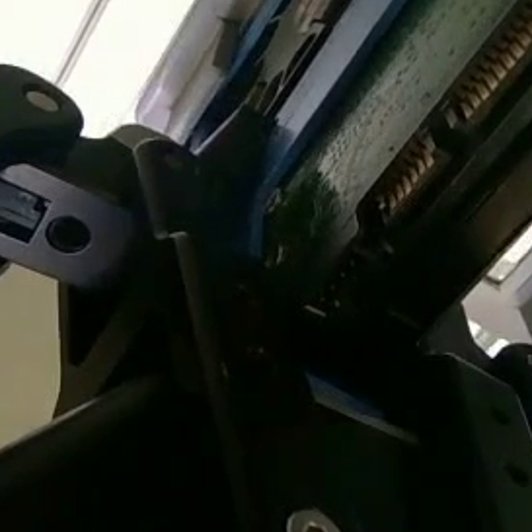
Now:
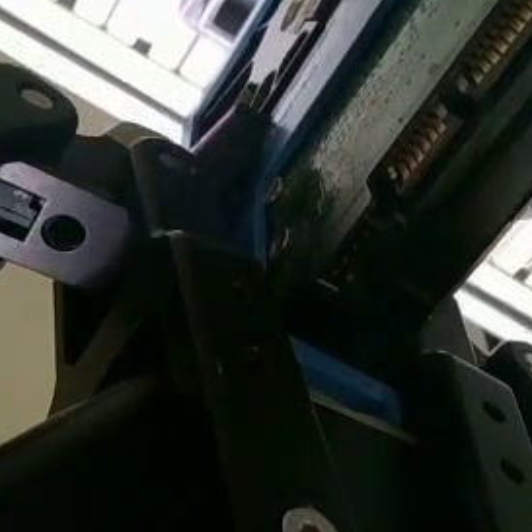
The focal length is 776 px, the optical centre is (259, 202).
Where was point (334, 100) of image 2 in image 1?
moved
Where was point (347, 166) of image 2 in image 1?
moved
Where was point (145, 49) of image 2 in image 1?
hidden
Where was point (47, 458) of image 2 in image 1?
on the gripper
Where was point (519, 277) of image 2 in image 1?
out of view
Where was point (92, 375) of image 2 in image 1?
on the gripper
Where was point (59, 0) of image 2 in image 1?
out of view
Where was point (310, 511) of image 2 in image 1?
on the gripper
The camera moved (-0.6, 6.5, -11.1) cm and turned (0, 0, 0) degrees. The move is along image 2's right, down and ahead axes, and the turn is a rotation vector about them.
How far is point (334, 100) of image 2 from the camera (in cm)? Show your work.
Same point in image 1: it moved, so can't triangulate
Depth ~ 13.0 cm
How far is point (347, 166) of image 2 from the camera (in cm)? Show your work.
Same point in image 1: it moved, so can't triangulate
Depth ~ 11.6 cm
